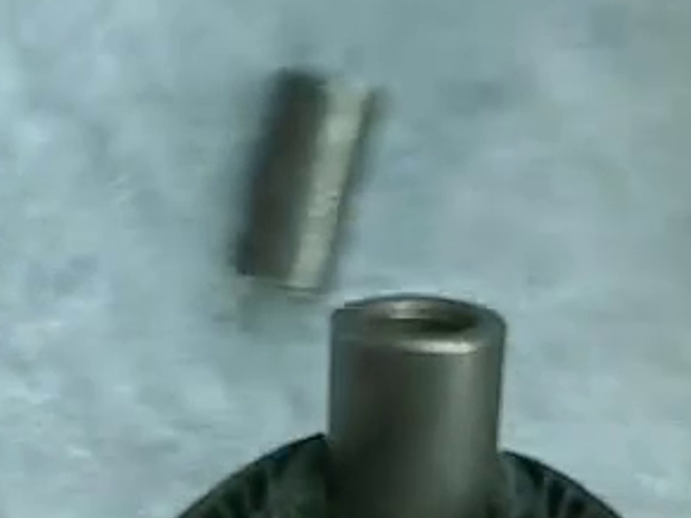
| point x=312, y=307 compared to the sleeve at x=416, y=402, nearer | sleeve at x=416, y=402 |
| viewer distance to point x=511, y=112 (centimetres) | 17.9 |
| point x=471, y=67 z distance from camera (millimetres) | 179 |
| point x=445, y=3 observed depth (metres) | 0.179 |
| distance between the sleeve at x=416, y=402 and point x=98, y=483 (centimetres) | 10.3 |
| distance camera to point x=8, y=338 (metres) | 0.193 |
